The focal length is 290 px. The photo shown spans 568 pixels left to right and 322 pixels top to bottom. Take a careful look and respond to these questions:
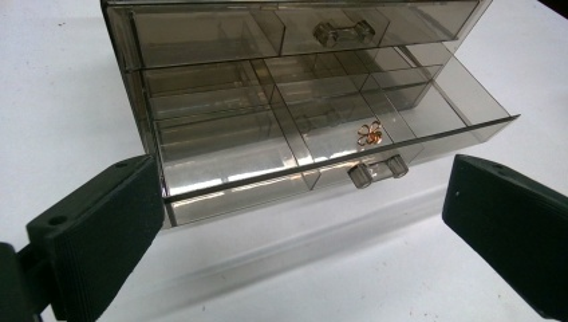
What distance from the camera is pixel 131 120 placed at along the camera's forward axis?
8.29 inches

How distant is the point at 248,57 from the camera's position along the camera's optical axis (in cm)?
15.8

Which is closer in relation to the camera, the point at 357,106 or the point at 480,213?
the point at 480,213

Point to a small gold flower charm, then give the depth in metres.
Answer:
(369,134), 0.187 metres

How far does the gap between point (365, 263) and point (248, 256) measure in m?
0.071

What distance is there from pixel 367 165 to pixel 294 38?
81 millimetres

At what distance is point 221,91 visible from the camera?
0.748 ft

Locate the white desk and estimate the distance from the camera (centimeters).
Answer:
(54,86), 21.5 centimeters

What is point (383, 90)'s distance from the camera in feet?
0.752

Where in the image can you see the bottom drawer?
(320, 161)

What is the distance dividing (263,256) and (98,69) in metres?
0.202

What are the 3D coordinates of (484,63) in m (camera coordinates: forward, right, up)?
(0.352, 0.244, 0.119)

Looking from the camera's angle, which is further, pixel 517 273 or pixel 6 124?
pixel 6 124

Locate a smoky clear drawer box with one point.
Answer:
[200,74]

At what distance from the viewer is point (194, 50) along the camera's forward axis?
0.143 meters

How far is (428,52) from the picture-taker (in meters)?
0.232

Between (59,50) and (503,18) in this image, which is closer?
(59,50)

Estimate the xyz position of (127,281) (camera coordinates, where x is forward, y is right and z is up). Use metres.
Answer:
(0.149, -0.081, -0.062)

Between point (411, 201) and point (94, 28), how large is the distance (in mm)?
311

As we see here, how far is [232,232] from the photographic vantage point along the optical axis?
6.85 inches

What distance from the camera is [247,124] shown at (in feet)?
0.724
